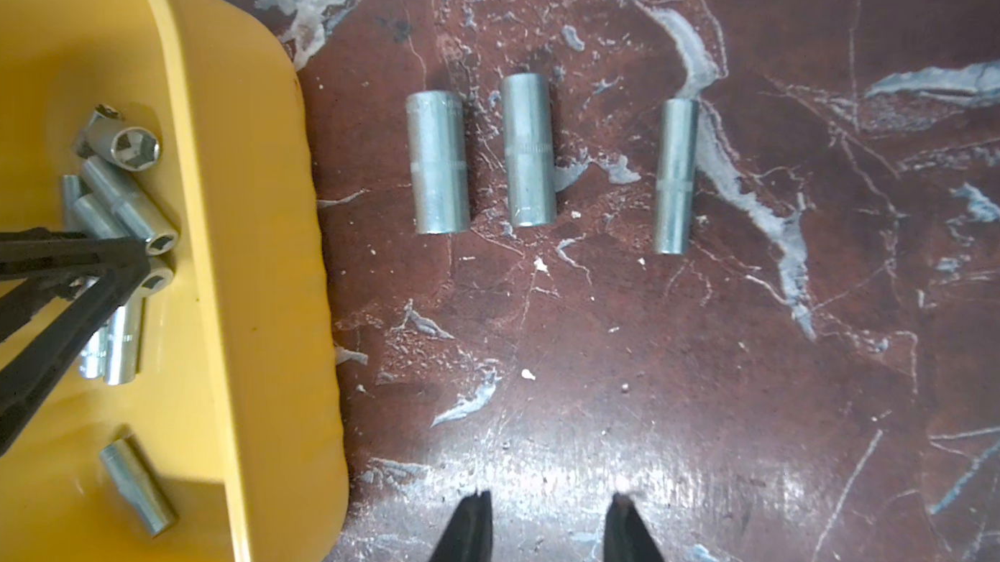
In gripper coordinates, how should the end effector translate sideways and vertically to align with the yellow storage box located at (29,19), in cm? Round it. left: 21 and up: 8
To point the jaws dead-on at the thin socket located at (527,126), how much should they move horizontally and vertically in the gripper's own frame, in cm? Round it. left: 1 and up: 5
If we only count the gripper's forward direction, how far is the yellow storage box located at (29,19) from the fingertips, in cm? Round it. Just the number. 14
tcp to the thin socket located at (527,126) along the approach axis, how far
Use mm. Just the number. 101
